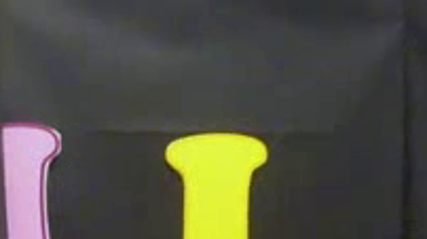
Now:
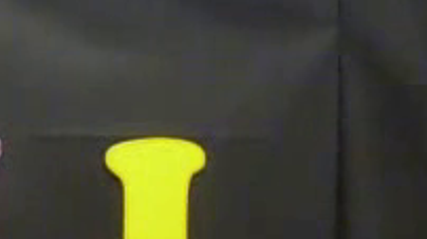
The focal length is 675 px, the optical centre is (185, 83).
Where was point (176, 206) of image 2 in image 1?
[237, 201]
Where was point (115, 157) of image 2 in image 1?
[176, 152]
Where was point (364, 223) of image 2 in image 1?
out of view
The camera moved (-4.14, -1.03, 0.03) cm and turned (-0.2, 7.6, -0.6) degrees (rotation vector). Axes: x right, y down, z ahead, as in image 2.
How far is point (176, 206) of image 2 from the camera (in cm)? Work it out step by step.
Same point in image 1: (237, 201)
Lens distortion: too large to triangulate
Depth ≈ 104.5 cm
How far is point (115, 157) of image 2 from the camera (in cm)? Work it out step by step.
Same point in image 1: (176, 152)
Lens distortion: too large to triangulate
Depth ≈ 101.9 cm
